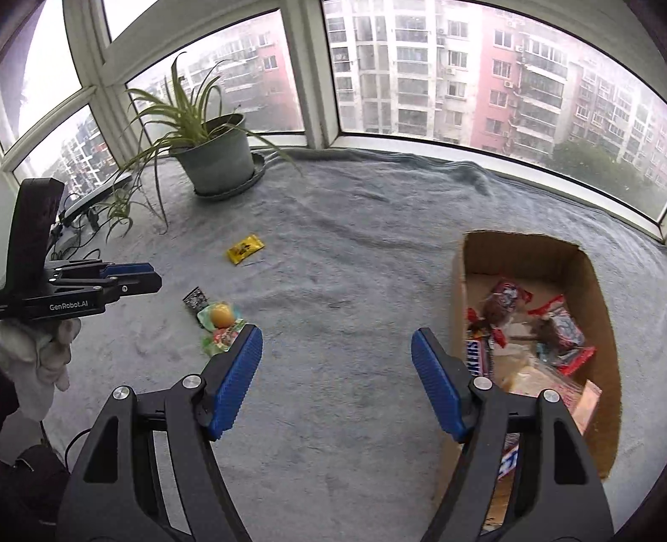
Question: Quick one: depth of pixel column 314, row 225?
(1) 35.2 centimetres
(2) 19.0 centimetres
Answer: 1

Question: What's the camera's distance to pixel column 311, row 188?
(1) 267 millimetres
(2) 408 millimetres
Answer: 2

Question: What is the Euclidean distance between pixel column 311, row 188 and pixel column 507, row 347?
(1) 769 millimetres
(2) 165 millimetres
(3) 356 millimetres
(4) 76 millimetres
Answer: 3

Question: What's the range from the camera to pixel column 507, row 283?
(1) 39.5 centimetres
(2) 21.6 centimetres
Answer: 2

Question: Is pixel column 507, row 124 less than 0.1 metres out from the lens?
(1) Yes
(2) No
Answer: 2

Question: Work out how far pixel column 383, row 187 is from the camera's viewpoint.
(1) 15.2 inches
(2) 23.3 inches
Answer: 1

